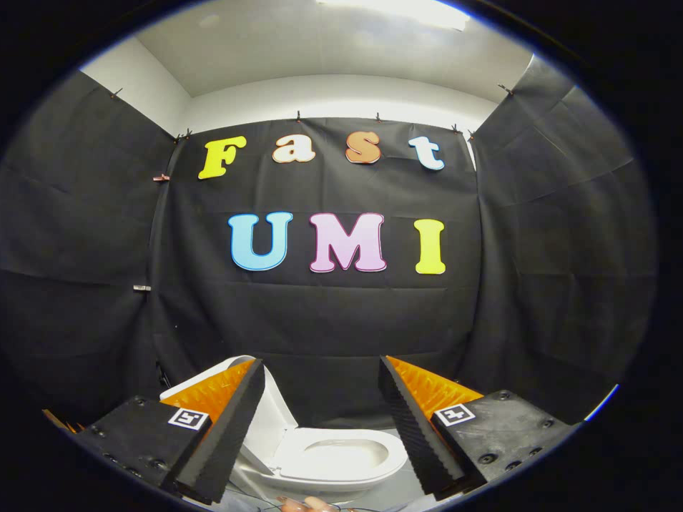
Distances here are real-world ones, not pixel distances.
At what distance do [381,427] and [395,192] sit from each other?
1463 millimetres

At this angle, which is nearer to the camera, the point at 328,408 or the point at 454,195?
the point at 328,408

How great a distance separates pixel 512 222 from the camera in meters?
0.927

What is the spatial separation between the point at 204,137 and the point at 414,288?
1.830 metres

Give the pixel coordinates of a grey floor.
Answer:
(387, 493)

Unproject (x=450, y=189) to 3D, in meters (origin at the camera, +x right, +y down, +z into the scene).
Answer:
(0.648, -0.456, 1.237)

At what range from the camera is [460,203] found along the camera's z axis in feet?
3.958

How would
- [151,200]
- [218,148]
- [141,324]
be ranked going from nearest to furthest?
[141,324] → [151,200] → [218,148]

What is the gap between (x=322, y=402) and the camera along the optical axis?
95.1 centimetres

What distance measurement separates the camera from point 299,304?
1028 mm

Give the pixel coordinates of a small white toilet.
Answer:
[334,460]

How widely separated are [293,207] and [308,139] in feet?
1.990

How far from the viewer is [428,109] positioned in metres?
1.492

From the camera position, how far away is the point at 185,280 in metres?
1.019

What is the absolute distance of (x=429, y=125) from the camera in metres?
1.413

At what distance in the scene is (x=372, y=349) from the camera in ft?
3.296

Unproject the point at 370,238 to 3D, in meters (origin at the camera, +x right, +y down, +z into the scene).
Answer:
(0.143, -0.098, 1.131)

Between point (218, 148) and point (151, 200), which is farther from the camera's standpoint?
point (218, 148)

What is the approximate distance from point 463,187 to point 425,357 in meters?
1.120
